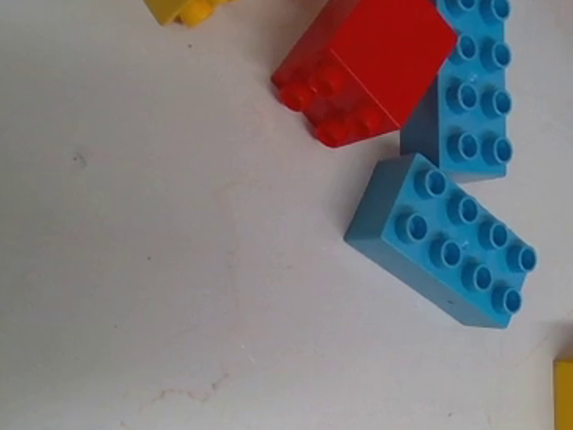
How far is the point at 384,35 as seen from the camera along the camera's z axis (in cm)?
17.7

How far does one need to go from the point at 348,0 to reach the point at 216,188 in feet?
0.216

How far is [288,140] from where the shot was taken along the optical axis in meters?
0.195

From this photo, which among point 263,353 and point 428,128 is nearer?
point 263,353

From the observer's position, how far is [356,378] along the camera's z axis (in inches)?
7.93

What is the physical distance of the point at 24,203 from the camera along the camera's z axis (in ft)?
0.504

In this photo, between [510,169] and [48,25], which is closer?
[48,25]

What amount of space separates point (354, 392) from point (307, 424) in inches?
0.80

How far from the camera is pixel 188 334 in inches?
6.81

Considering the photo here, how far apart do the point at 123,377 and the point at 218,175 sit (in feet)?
0.207

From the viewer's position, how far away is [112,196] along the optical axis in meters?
0.165

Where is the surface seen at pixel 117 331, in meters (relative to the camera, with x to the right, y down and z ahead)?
(-0.045, 0.031, 0.163)

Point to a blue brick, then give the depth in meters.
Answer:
(444, 238), 0.199 meters

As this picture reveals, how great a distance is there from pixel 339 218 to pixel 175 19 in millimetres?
78

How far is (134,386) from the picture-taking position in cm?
16.4

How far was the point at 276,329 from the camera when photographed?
0.615 ft

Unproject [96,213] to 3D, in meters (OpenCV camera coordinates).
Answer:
(-0.050, 0.000, 0.163)

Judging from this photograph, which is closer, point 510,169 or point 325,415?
point 325,415
